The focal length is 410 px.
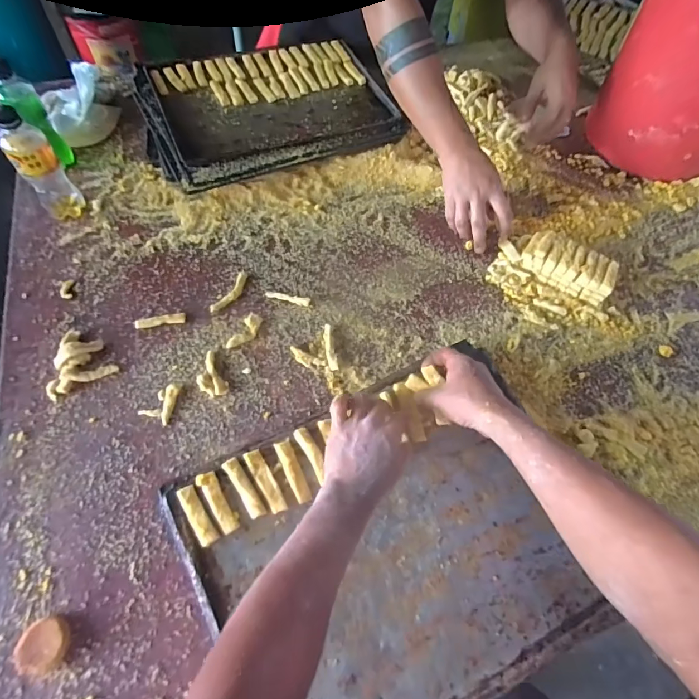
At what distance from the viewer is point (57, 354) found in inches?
21.85

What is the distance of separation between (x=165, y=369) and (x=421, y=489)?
0.376 m

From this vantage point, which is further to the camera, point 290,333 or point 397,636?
point 290,333

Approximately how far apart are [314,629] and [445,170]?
2.170 feet

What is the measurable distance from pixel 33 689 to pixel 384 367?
0.503 m

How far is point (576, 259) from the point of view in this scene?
2.122 ft

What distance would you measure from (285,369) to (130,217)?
397 millimetres

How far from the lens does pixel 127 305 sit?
2.008 ft

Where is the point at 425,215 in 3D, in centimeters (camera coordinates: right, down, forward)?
(13.8, -24.6, 75.1)

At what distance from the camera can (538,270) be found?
663 millimetres

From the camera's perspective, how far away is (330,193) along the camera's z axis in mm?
756

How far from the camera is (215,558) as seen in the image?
0.440m

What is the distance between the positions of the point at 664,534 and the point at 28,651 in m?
0.574

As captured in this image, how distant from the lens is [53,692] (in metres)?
0.391

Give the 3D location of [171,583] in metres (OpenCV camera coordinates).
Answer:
(-0.192, 0.252, 0.443)

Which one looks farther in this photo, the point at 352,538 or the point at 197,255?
the point at 197,255

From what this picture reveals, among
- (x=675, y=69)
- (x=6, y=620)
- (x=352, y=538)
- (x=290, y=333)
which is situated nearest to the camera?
(x=352, y=538)

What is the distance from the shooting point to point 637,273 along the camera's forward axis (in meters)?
0.705

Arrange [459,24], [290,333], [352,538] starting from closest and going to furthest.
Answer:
1. [352,538]
2. [290,333]
3. [459,24]

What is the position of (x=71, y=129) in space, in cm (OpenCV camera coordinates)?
(-51.4, -40.7, 75.8)

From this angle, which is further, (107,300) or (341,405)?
(107,300)

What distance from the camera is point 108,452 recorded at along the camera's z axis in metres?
0.503

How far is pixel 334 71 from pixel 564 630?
103.4 centimetres
